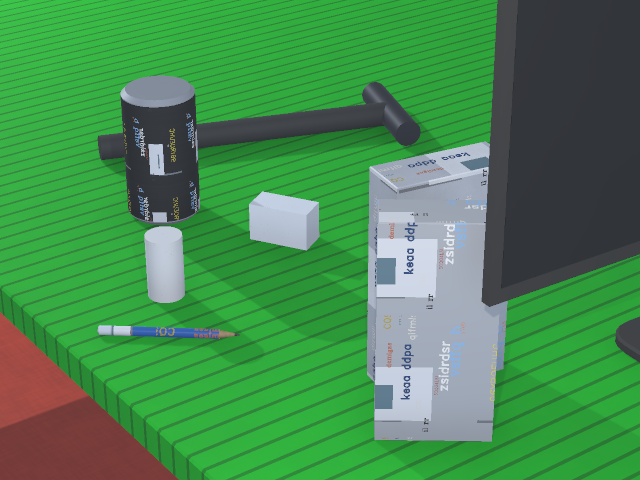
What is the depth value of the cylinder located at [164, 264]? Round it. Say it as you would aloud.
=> one hundred twenty-five centimetres
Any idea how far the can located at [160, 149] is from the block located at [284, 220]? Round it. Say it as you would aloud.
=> thirteen centimetres
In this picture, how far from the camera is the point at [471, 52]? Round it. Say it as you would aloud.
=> one hundred seventy-seven centimetres
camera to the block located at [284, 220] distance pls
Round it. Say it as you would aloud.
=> one hundred thirty-four centimetres
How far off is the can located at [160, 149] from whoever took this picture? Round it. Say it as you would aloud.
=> one hundred thirty-five centimetres
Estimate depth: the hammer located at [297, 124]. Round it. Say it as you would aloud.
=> one hundred fifty-five centimetres
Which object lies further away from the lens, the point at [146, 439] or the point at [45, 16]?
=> the point at [45, 16]
